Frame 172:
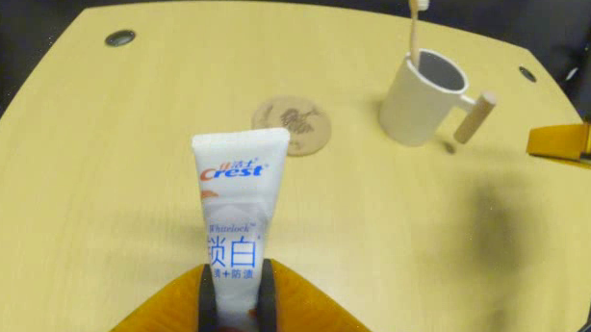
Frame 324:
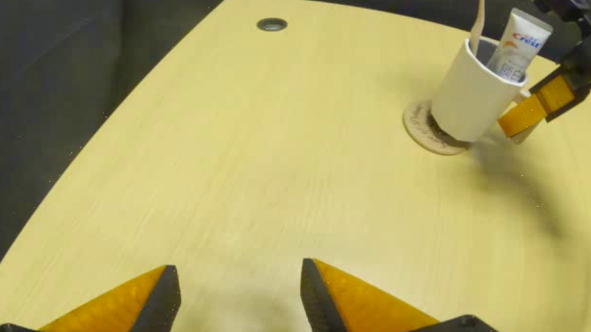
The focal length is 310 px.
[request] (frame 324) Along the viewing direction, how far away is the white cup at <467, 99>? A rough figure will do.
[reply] Approx. 296 mm.
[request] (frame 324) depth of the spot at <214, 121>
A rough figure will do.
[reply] Approx. 378 mm.
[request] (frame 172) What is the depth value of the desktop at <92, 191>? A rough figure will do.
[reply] Approx. 269 mm.
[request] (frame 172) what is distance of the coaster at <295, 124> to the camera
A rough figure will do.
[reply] Approx. 364 mm.
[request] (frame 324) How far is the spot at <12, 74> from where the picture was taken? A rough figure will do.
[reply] Approx. 403 mm.
